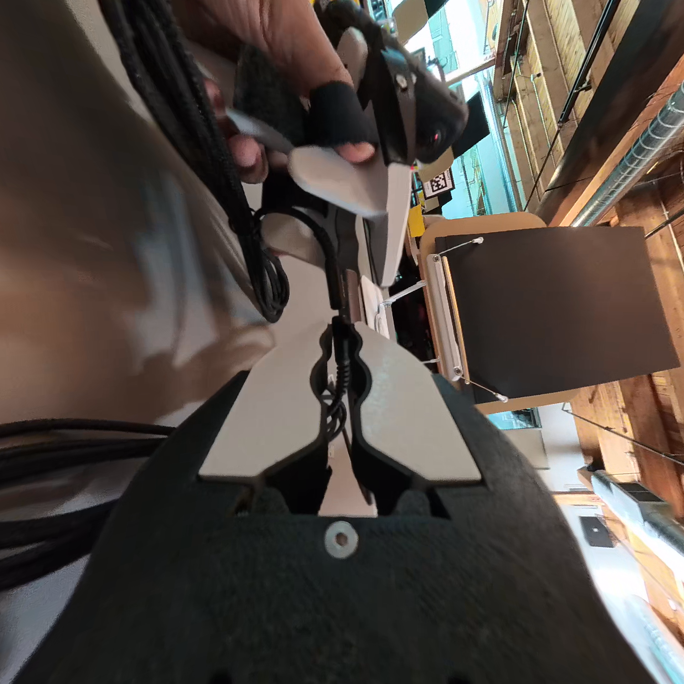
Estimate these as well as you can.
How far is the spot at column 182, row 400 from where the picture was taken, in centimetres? 15.9
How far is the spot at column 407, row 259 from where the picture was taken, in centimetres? 198.0
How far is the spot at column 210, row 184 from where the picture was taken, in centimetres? 12.7
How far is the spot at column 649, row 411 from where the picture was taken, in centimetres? 417.6
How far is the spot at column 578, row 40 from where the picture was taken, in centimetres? 436.0
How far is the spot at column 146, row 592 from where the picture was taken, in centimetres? 4.4
